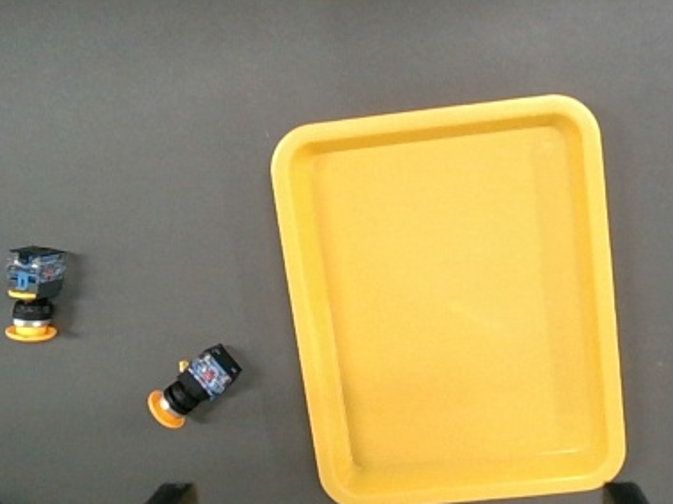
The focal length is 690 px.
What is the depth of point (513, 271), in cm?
59.0
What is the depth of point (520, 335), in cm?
59.8
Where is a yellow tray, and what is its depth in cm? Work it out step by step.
Location: (445, 234)
Endpoints: (430, 110), (474, 500)
Apparent size = √((474 - 430)² + (500 - 110)²) = 392 px
Real size ≈ 33.5 cm
Distance = focal length · real size / apparent size = 690 · 33.5 / 392 = 59.0 cm
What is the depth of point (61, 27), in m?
0.582
